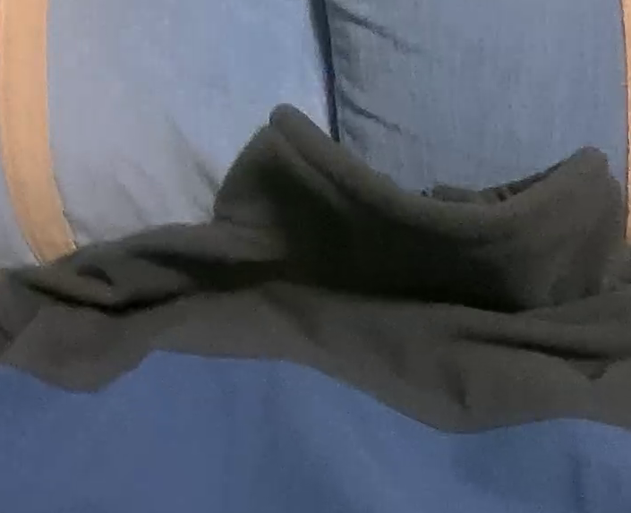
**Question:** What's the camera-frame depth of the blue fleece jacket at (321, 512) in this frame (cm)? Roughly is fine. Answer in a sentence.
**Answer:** The depth of the blue fleece jacket at (321, 512) is 20 cm.

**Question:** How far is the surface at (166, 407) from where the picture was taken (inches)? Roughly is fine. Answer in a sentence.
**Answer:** From the lens, the surface at (166, 407) is about 10 in away.

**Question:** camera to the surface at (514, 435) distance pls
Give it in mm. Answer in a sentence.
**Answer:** The distance from the camera to the surface at (514, 435) is 234 mm.

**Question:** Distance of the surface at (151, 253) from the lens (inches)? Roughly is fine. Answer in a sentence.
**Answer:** In this image, the depth of the surface at (151, 253) is roughly 13 in.

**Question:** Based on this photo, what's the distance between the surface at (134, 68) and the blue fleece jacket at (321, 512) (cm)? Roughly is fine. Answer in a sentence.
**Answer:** Between the surface at (134, 68) and the blue fleece jacket at (321, 512), the distance is 29 cm.

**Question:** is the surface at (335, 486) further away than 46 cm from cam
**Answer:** no

